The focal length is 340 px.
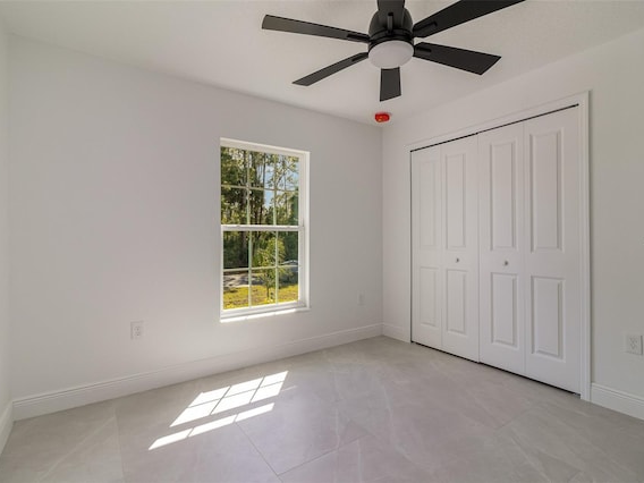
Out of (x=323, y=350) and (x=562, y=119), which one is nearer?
(x=562, y=119)

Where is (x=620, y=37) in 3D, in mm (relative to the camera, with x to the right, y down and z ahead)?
(1965, -1338, 2245)

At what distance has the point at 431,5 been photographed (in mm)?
1868

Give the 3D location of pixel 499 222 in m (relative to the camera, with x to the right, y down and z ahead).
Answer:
(1.55, -0.16, 2.97)

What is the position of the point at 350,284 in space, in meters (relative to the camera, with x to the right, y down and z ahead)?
(0.33, 0.48, 3.82)

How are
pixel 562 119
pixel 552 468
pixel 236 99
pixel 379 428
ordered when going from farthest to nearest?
1. pixel 236 99
2. pixel 562 119
3. pixel 379 428
4. pixel 552 468

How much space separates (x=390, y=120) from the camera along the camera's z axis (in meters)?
3.83

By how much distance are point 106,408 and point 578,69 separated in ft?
13.4

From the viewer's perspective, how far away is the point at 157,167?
2660 mm

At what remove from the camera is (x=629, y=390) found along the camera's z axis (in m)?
2.22

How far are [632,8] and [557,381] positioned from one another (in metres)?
2.48

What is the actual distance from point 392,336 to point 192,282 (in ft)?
7.68

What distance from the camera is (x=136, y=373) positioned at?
8.47ft

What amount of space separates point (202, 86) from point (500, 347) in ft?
11.1

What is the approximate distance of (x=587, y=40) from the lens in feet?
7.47

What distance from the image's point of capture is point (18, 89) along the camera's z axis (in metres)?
2.19

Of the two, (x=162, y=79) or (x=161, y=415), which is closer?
(x=161, y=415)

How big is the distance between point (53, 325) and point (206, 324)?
1.04 meters

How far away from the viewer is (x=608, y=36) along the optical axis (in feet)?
7.36

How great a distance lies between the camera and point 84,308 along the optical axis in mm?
2391

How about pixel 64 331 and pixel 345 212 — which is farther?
pixel 345 212

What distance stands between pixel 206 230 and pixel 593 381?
3.11m

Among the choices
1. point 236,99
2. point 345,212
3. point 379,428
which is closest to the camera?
point 379,428
